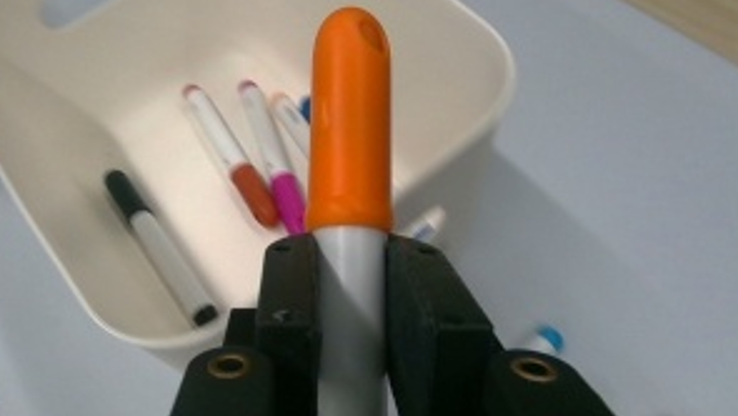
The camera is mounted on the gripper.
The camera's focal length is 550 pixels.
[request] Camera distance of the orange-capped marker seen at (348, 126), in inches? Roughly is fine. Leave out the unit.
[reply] 4
